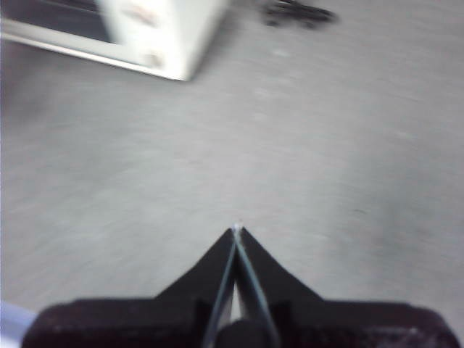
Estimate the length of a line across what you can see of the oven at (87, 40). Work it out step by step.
True size ≈ 33.1 cm
Edge pixels: (12, 40), (210, 40)
Size in the image = 210 - 12 = 198 px
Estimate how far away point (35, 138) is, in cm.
50.5
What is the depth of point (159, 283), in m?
0.42
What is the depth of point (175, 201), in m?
0.47
